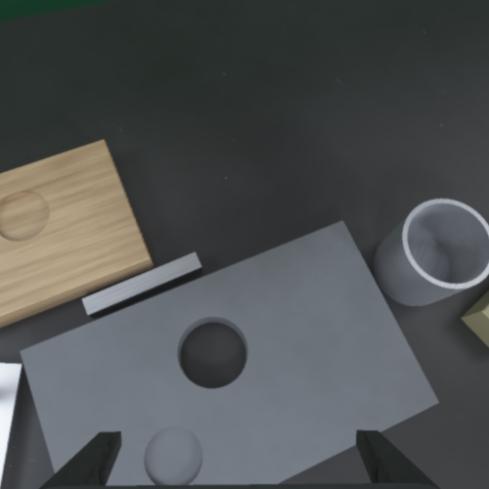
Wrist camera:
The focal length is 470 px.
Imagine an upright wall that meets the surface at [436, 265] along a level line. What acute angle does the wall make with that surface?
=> 90°
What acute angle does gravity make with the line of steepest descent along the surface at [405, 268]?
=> 0°
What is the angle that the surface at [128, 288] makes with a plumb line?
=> 90°
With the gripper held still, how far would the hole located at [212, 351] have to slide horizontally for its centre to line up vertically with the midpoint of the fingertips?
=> 3.9 cm
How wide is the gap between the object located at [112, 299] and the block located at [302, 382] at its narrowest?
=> 0.6 cm
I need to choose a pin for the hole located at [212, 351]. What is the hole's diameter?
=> 4.2 cm
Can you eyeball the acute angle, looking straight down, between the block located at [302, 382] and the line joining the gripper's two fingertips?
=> 23°
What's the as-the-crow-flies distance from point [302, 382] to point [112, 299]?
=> 12.6 cm
